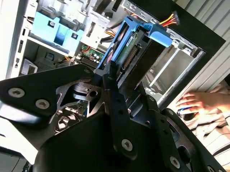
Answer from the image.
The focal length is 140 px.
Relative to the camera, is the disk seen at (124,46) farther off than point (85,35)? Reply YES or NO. NO.
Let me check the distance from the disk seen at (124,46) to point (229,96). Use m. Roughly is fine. 0.57m.
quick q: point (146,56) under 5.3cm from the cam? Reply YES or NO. NO.
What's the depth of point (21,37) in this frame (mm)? 252mm.
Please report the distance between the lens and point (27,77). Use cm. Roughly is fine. 8cm.
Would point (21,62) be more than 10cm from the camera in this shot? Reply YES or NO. YES.
